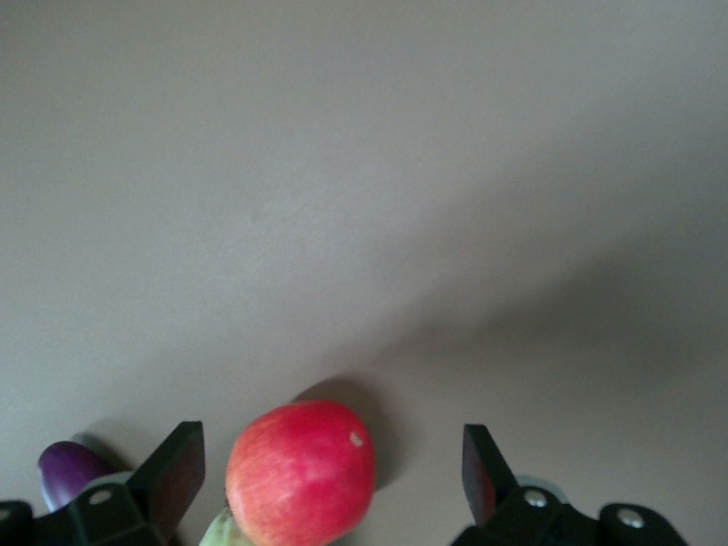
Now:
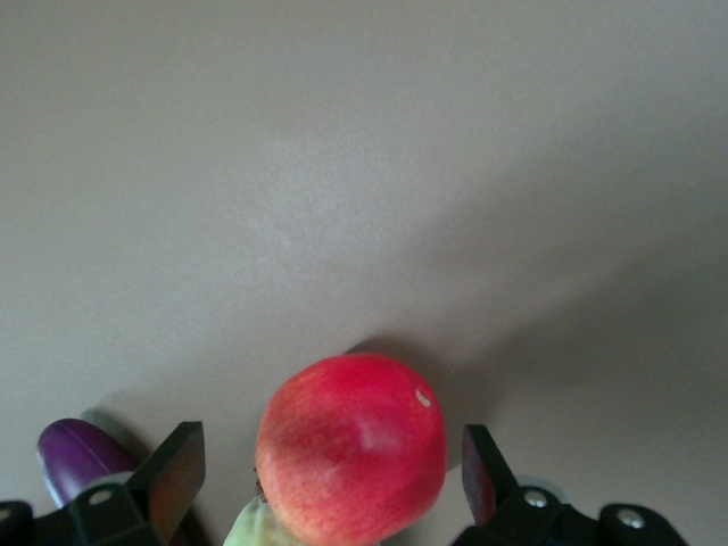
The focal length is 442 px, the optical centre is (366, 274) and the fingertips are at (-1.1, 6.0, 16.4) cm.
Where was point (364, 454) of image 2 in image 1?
[308, 485]
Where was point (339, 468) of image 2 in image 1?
[288, 495]
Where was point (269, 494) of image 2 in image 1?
[235, 512]
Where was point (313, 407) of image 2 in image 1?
[270, 448]
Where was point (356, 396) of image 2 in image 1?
[303, 440]
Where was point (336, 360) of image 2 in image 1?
[289, 408]
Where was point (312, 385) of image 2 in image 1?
[270, 430]
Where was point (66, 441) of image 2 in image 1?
[60, 462]
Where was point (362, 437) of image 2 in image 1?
[306, 472]
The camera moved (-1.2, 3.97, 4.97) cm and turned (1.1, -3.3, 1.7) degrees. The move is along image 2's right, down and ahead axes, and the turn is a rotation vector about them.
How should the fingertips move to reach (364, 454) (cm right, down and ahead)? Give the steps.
Same point in image 1: (308, 485)
Lens distortion: small
Without the rotation = (308, 485) rotated by (-1.1, 3.3, -1.7) degrees = (340, 496)
Parallax in y = 496 - 454 = 42 px
Pixels from centre = 496 - 274 = 222 px
Depth = (focal length * move down - pixels from centre * move ahead) / parallax = (442 * 3.97 - 222 * 4.97) / 42 = (1754.74 - 1103.34) / 42 = 651.4 / 42 = 15.5 cm
Right of the camera = (x - centre x) * depth / focal length = (364 - 366) * 15.5 / 442 = -0.1 cm
Down from the camera = (y - centre y) * depth / focal length = (454 - 274) * 15.5 / 442 = 6.3 cm
Offset = (right, down, depth) - fingertips = (-0.1, 6.3, 15.5) - (-1.1, 6.0, 16.4) = (1.0, 0.3, -0.9) cm
Between the fingers? yes
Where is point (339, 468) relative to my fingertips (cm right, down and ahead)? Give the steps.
Same point in image 1: (288, 495)
Lens distortion: small
Without the rotation = (288, 495) rotated by (-1.1, 3.3, -1.7) degrees = (320, 506)
Parallax in y = 506 - 468 = 38 px
Pixels from centre = 506 - 274 = 232 px
Depth = (focal length * move down - pixels from centre * move ahead) / parallax = (442 * 3.97 - 232 * 4.97) / 38 = (1754.74 - 1153.04) / 38 = 601.7 / 38 = 15.8 cm
Right of the camera = (x - centre x) * depth / focal length = (339 - 366) * 15.8 / 442 = -1.0 cm
Down from the camera = (y - centre y) * depth / focal length = (468 - 274) * 15.8 / 442 = 6.9 cm
Offset = (right, down, depth) - fingertips = (-1.0, 6.9, 15.8) - (-1.1, 6.0, 16.4) = (0.1, 0.9, -0.6) cm
Between the fingers? yes
